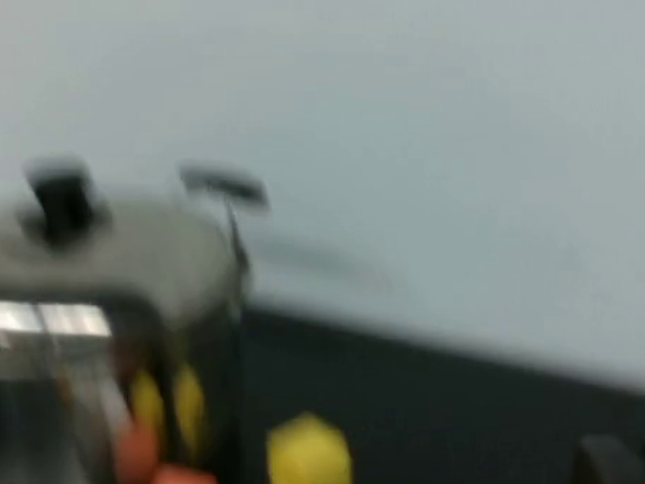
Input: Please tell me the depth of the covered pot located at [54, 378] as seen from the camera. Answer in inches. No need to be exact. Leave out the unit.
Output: 17
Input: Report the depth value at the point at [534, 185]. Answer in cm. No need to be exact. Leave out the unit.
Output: 57
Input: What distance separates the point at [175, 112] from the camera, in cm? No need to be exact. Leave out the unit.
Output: 70
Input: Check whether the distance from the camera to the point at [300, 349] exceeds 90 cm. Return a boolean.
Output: false
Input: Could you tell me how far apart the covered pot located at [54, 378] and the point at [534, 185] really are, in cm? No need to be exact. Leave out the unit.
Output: 33
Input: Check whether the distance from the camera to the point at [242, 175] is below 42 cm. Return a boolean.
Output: false
